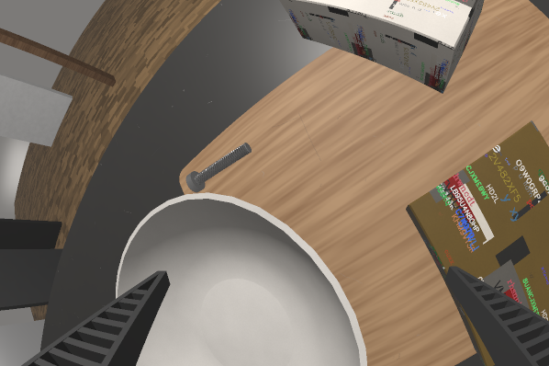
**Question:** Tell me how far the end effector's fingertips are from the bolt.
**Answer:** 118 mm

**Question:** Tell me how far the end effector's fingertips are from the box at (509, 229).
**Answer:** 92 mm

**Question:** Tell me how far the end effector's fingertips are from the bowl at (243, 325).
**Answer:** 102 mm

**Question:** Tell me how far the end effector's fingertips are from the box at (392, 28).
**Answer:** 123 mm

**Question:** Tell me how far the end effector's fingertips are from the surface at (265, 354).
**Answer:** 103 mm

